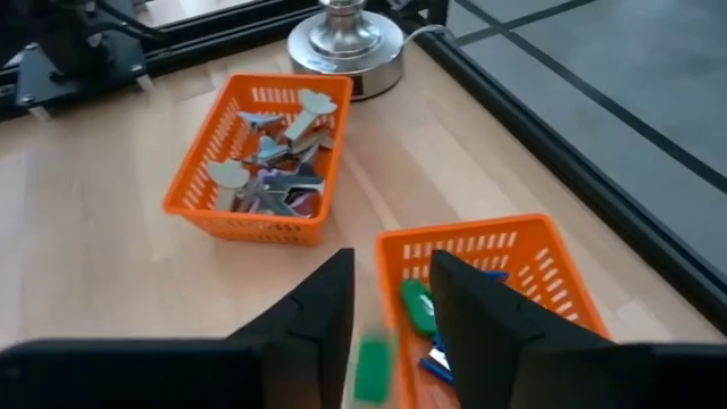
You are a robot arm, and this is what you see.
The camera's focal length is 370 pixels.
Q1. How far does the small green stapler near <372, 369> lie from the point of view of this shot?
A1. 0.229 metres.

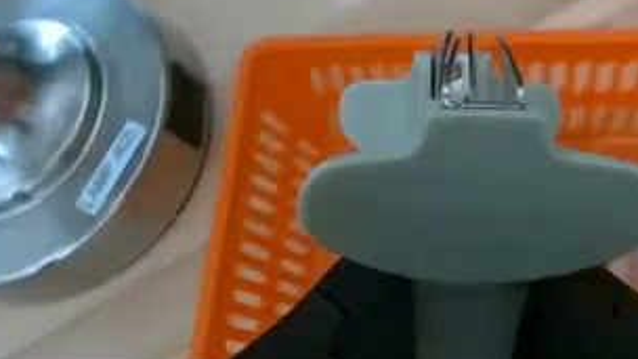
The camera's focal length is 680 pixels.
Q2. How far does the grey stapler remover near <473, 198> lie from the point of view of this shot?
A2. 0.070 metres.

